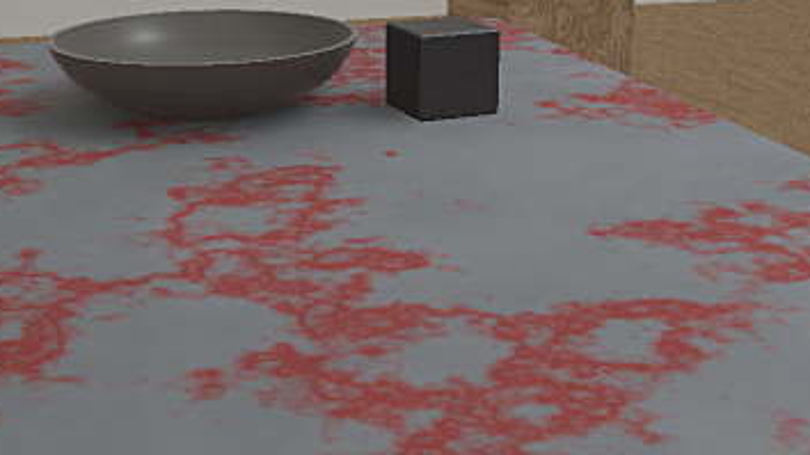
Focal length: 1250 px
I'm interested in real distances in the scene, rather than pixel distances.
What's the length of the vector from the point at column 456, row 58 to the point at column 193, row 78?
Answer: Roughly 113 millimetres
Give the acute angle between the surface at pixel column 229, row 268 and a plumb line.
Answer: Roughly 90 degrees
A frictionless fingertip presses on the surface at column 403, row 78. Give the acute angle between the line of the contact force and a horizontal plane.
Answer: Roughly 0 degrees
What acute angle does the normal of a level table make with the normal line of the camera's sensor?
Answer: Roughly 71 degrees
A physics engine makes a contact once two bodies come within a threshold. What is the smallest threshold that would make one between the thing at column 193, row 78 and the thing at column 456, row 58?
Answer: Roughly 12 millimetres
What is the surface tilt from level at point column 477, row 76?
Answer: Roughly 90 degrees
